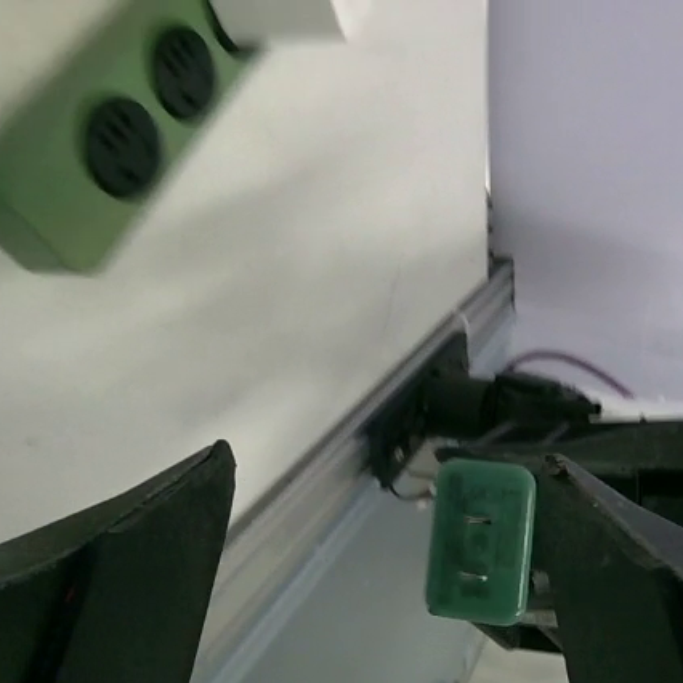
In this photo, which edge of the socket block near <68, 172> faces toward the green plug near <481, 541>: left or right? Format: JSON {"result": "right"}
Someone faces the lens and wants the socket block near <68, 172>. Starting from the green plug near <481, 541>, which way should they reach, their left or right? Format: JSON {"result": "right"}
